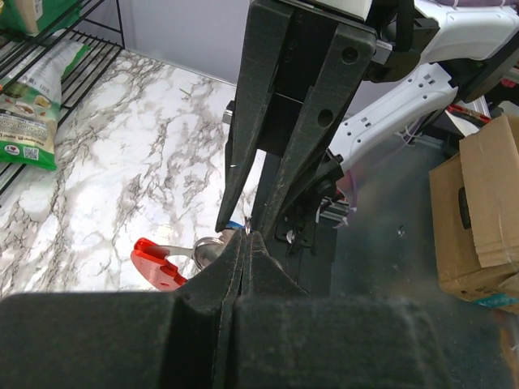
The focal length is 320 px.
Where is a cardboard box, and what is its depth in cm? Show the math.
Location: (474, 186)
Edges: (474, 134), (474, 301)
Apparent size = 301 - 134 = 167 px
Real size ≈ 30.7 cm
Depth = focal length * real size / apparent size = 320 * 30.7 / 167 = 58.8 cm
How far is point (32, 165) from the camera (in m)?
0.515
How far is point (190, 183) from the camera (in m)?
0.572
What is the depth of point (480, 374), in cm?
52.2
